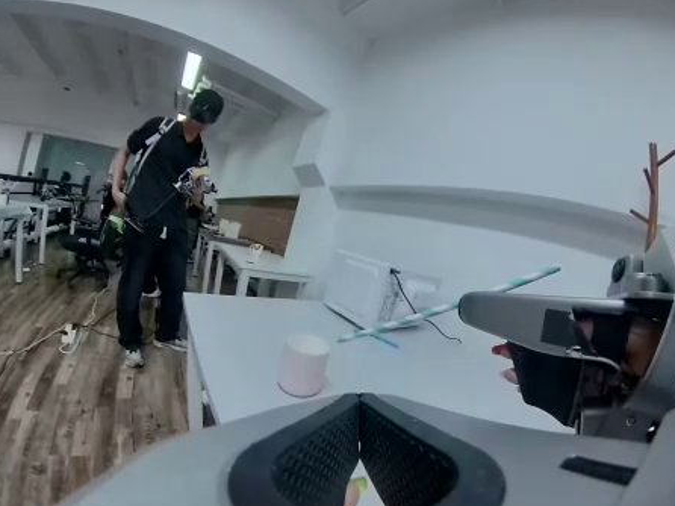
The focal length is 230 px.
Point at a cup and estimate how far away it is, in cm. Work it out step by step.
Pixel: (303, 367)
Opposite edges: (280, 362), (326, 368)
Size in pixels = sqrt((326 - 280)^2 + (368 - 362)^2) = 46 px
Actual size: about 7.8 cm
Depth = focal length * actual size / size in pixels = 230 * 7.8 / 46 = 39.0 cm
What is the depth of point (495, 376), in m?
0.691
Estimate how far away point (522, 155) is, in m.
0.868
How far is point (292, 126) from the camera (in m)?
2.796
